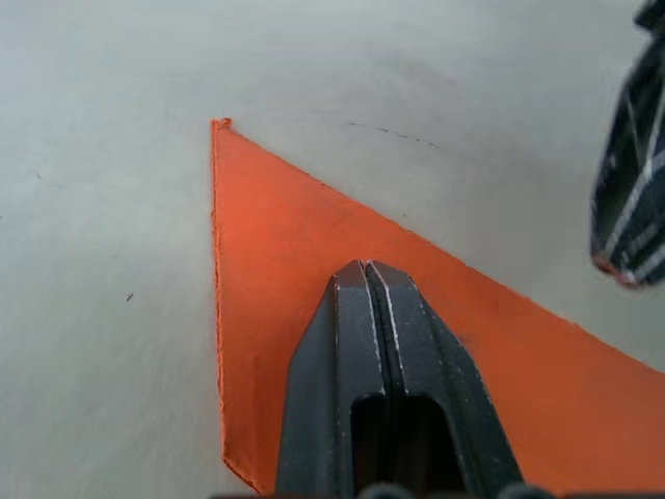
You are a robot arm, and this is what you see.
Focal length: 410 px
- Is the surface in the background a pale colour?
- Yes, it's pale grey.
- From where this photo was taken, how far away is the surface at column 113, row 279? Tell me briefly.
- I'd estimate 0.103m.
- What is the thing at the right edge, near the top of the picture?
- It's a dark, blurry object with pale lines across it and a rounded, reddish-brown tip, but I can't tell exactly what it is.
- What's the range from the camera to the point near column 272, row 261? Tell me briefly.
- Roughly 0.103m.
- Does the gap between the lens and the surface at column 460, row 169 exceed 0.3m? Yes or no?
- no
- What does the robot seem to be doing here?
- It seems to be reaching for or handling a flat orange piece lying on the surface with its gripper.
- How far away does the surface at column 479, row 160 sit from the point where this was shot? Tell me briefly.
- Depth: 0.144m.
